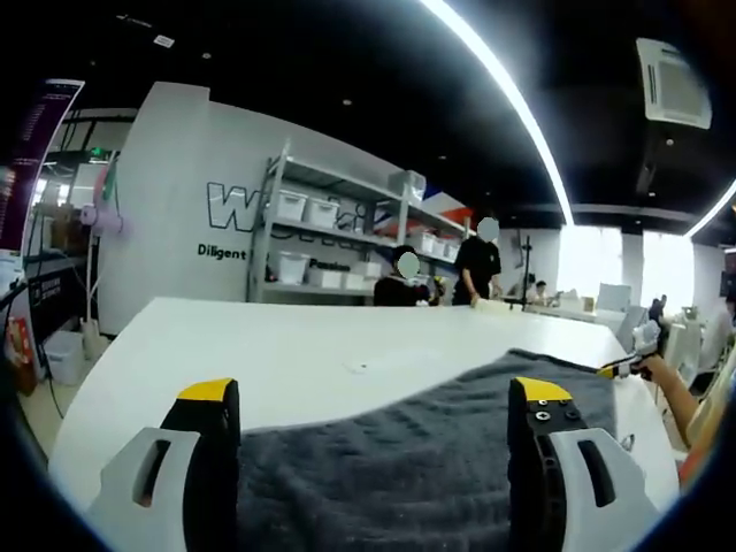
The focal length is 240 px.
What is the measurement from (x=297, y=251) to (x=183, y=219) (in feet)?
4.472

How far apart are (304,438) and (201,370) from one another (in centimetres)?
20.9

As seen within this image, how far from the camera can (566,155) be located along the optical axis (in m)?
2.436

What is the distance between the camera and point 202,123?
5.701 ft

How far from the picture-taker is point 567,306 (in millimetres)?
2752

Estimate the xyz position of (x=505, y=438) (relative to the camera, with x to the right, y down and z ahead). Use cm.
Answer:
(16.1, 19.7, 21.2)

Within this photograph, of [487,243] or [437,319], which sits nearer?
[437,319]

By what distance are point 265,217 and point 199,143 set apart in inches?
45.83

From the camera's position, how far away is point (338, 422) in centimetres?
24.4

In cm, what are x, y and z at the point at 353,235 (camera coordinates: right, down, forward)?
(-18.7, -40.2, 242.6)

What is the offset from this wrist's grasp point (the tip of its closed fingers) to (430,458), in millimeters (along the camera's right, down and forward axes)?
(61, 132, 63)

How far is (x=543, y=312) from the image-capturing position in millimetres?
2771

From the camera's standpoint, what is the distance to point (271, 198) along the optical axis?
1815 mm

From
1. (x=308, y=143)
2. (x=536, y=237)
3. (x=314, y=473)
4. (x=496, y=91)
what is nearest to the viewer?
(x=314, y=473)

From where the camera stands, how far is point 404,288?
6.124 feet

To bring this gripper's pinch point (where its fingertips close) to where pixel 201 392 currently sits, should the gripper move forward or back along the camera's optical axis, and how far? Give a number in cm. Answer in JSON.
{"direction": "back", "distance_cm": 4.3}

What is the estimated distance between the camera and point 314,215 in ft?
7.055

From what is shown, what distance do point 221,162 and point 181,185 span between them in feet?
1.649

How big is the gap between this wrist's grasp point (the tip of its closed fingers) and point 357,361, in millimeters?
359

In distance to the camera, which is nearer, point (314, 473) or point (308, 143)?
point (314, 473)

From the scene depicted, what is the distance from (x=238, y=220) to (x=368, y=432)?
100.60 inches

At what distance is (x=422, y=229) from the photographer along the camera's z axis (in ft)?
13.379

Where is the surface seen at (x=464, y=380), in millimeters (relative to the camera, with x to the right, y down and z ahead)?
(166, 189, 390)

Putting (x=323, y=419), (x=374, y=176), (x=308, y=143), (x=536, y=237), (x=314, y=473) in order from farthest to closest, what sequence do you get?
(x=536, y=237) → (x=374, y=176) → (x=308, y=143) → (x=323, y=419) → (x=314, y=473)

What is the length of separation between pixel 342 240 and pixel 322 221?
0.871 m

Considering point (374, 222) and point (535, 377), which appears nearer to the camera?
point (535, 377)

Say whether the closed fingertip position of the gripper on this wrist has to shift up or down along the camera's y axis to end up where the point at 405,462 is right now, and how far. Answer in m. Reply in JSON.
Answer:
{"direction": "down", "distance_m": 0.129}
